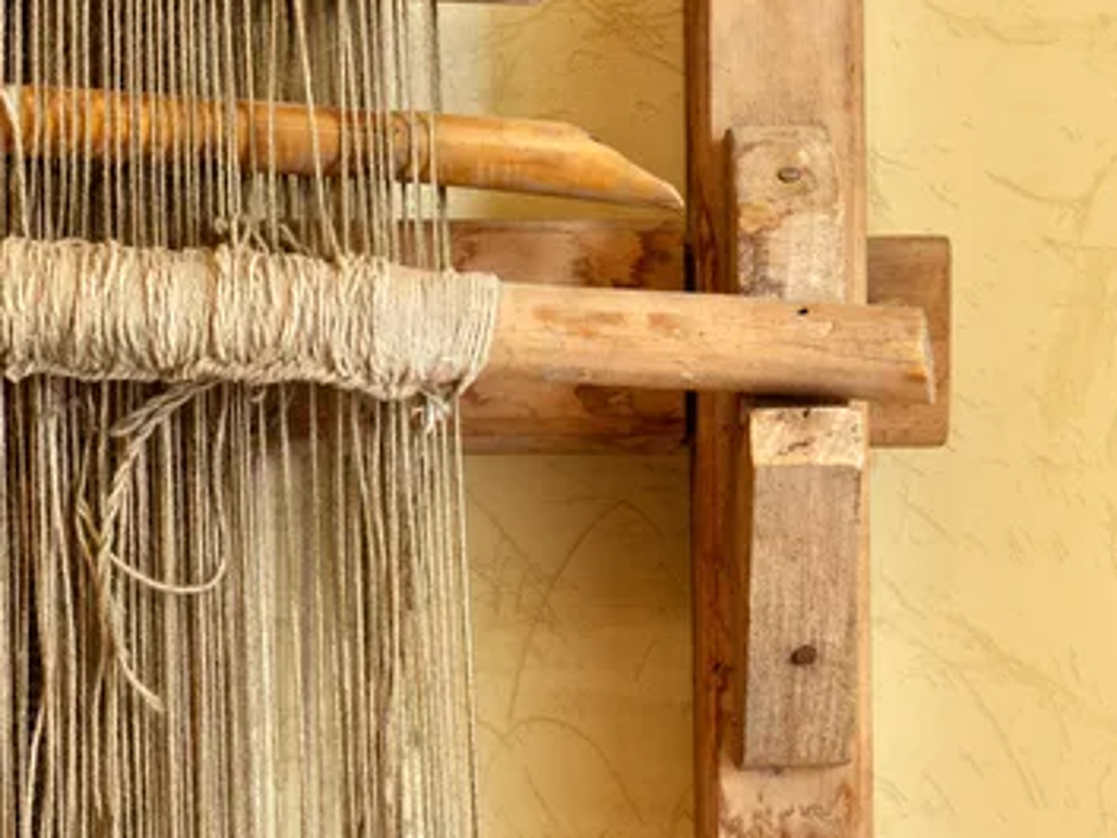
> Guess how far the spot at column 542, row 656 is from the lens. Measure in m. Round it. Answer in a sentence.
The distance from the camera to the spot at column 542, row 656 is 1.4 m.
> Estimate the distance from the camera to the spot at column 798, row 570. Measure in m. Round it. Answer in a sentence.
In camera coordinates, the spot at column 798, row 570 has a depth of 1.3 m.
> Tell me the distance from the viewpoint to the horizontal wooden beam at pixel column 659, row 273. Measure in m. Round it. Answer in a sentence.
From where the picture was taken, the horizontal wooden beam at pixel column 659, row 273 is about 1.3 m away.
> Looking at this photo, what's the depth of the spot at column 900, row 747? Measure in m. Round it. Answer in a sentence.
By my estimate, the spot at column 900, row 747 is 1.4 m from the camera.
